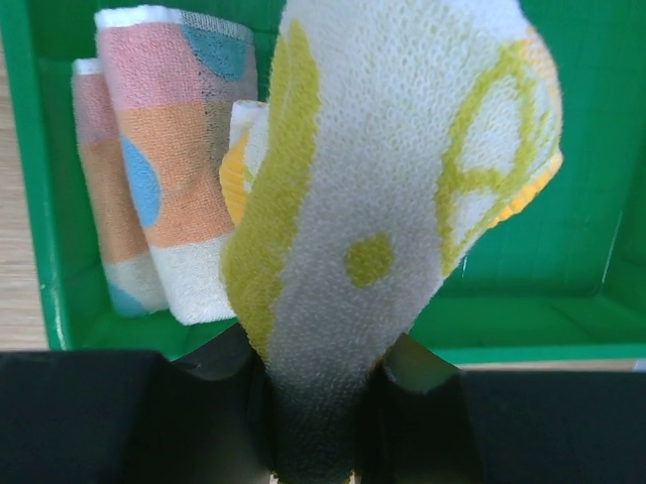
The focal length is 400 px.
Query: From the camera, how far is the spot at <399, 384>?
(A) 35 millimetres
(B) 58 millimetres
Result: B
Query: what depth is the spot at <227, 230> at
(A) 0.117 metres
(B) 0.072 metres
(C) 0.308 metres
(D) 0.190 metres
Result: D
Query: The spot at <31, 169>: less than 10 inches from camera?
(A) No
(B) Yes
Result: B
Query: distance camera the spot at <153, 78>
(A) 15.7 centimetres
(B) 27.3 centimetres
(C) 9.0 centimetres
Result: A
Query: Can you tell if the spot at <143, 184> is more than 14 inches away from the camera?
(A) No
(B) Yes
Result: A
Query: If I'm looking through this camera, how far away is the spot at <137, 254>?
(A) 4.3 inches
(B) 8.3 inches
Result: B
